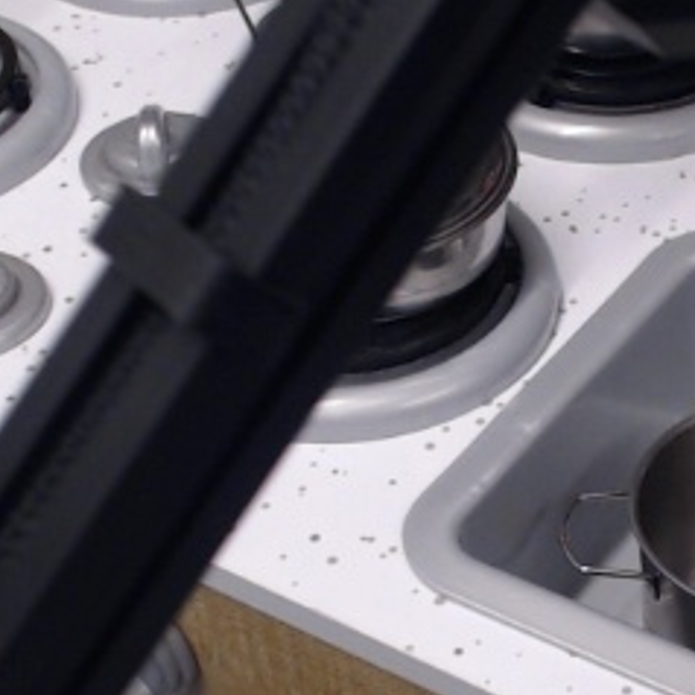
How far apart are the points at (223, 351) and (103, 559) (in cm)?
2.5
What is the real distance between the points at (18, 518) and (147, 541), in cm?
1.3
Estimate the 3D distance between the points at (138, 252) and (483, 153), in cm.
3.8
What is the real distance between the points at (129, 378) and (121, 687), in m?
0.04
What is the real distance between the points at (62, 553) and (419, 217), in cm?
5.1
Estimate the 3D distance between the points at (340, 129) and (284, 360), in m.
0.03
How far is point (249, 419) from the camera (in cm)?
18.8
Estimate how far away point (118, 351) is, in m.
0.18
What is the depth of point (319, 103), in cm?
17.9
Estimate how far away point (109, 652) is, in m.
0.19
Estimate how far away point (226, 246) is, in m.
0.18
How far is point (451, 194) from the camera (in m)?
0.19
